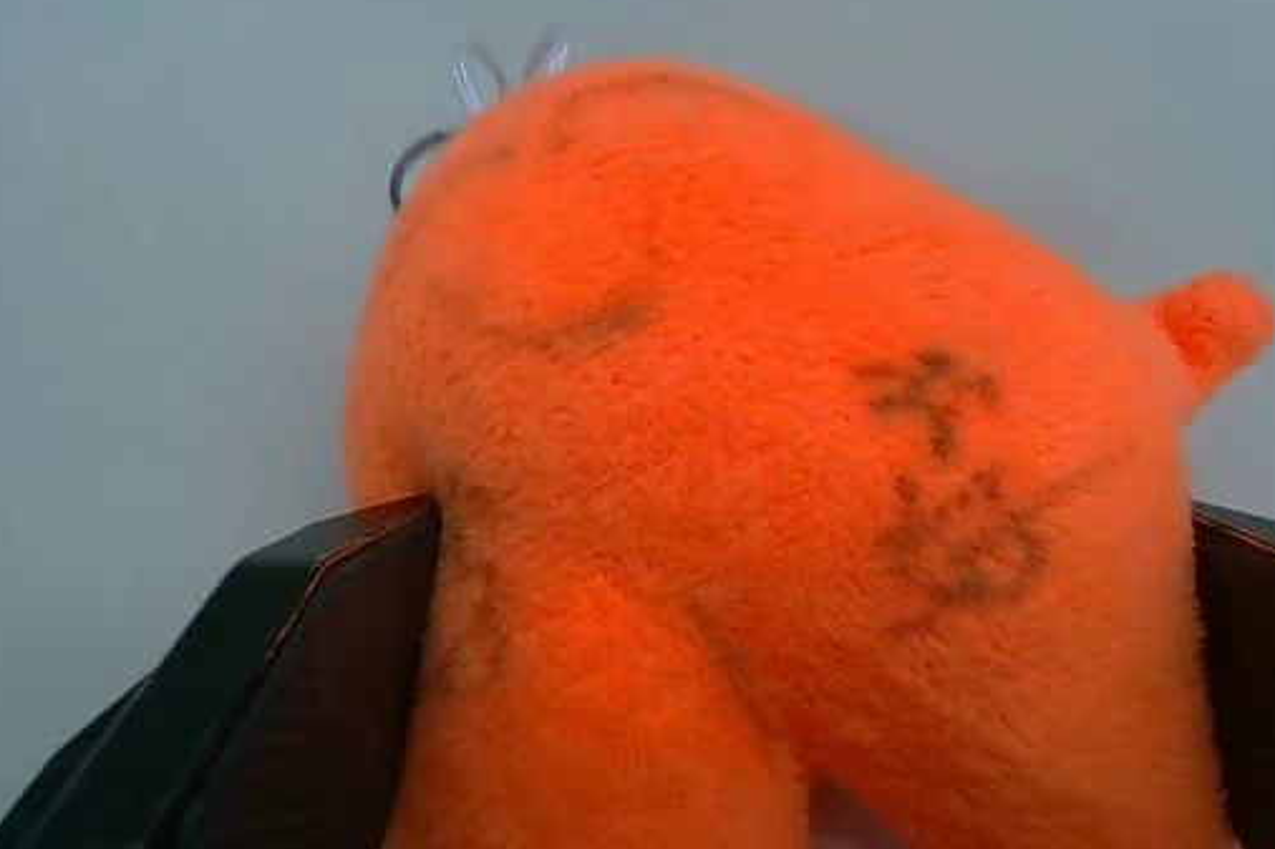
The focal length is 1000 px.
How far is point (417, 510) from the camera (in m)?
0.087
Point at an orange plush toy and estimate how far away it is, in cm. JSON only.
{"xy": [774, 550], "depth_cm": 7.8}
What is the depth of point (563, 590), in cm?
8.3
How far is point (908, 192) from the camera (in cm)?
9.4
